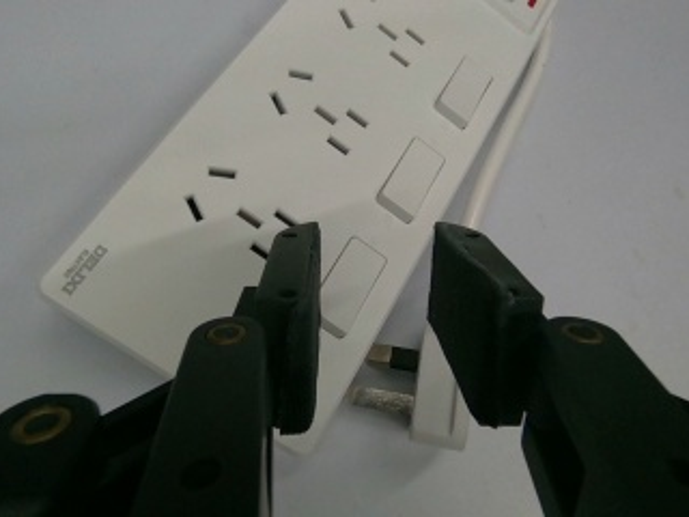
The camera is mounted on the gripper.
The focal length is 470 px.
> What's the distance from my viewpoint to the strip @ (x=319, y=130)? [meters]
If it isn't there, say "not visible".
0.151 metres
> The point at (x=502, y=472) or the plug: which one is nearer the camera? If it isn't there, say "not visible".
the plug
